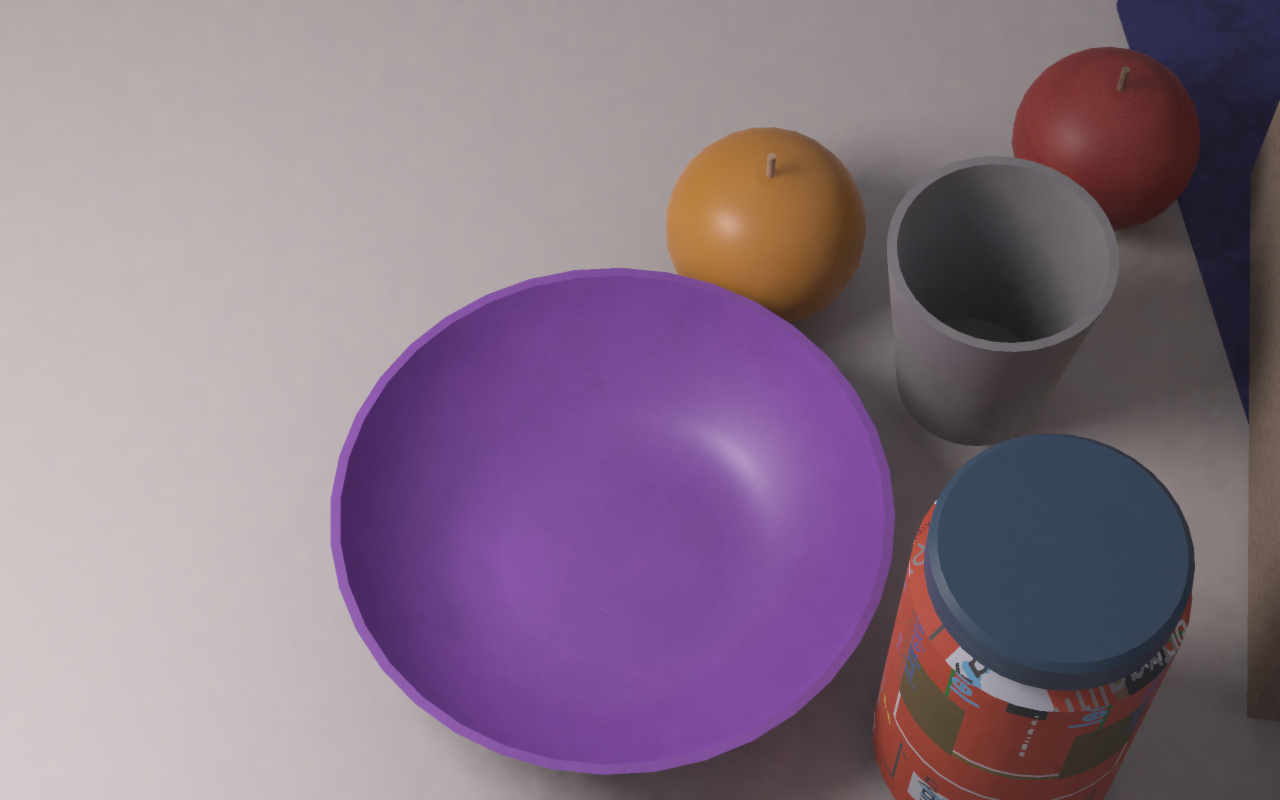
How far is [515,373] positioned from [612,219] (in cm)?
8.0

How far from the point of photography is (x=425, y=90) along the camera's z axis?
844 mm

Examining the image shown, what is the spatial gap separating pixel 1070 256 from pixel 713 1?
0.187m

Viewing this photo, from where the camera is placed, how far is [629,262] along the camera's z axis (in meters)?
0.809

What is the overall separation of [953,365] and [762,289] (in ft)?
0.230

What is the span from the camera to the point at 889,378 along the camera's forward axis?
2.585ft

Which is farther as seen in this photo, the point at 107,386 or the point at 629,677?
the point at 107,386

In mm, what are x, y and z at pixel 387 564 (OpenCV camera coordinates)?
(-77, 50, 731)

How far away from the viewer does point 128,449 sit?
0.774m

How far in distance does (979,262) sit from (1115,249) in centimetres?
6.2

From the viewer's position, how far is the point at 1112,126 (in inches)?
30.28

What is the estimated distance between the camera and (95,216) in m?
0.818

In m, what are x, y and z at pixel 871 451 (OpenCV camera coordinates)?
(0.070, 0.016, 0.729)

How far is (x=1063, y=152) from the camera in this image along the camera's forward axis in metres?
0.774

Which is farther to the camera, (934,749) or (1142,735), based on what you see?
(1142,735)

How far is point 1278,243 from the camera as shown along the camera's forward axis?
76.3 centimetres

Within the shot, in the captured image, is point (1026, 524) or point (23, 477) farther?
point (23, 477)
